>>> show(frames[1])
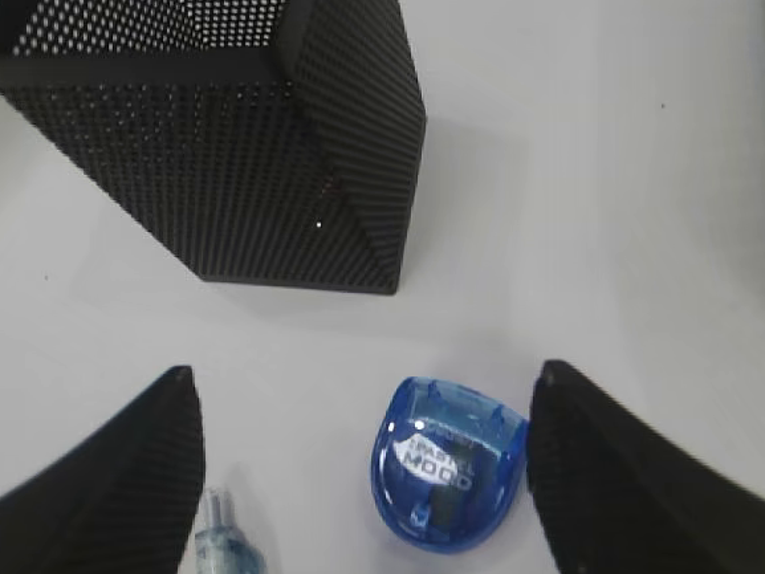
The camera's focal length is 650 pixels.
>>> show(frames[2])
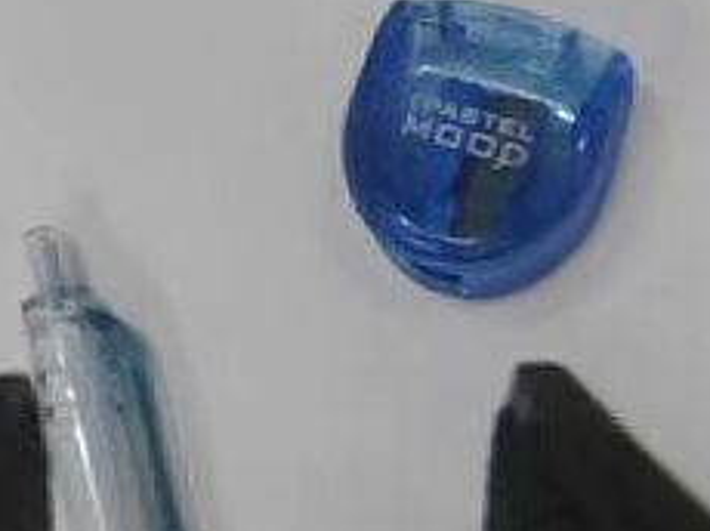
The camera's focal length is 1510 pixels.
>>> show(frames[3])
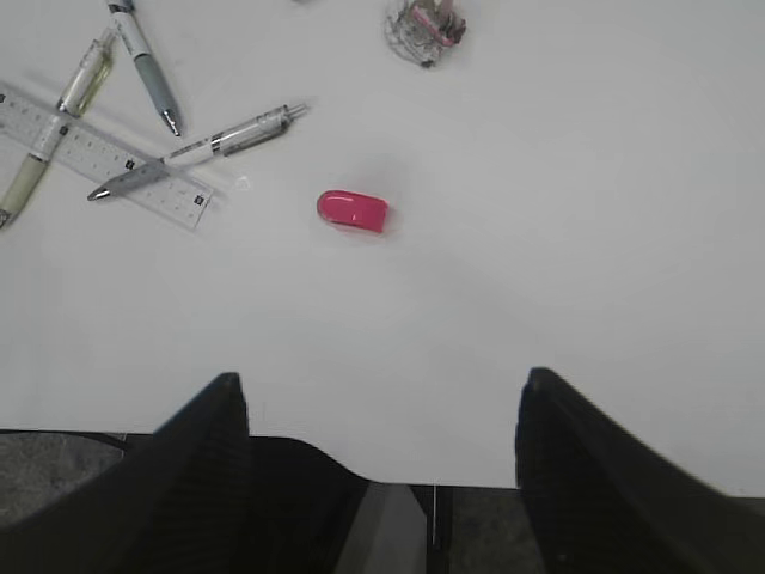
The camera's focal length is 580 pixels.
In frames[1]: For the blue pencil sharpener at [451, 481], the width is 3.8 centimeters.
